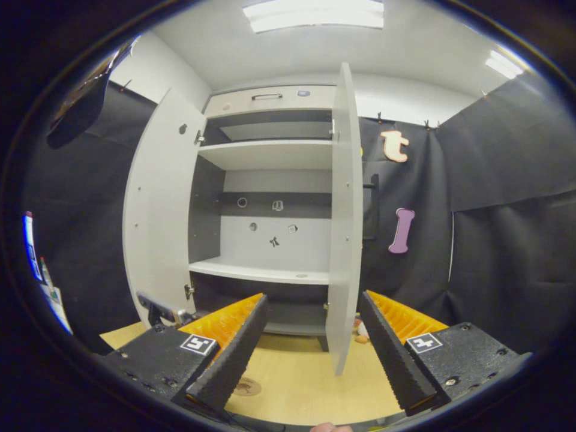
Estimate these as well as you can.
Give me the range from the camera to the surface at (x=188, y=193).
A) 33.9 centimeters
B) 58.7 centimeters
B)
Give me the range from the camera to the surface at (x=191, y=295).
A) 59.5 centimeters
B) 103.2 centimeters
A)
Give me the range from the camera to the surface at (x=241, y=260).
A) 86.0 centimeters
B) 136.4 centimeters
A)
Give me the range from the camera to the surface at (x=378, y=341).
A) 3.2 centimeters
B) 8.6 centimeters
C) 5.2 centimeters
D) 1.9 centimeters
B)
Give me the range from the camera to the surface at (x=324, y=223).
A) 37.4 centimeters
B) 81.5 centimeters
B)
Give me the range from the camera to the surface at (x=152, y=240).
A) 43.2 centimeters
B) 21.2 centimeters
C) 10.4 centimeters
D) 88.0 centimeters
A)
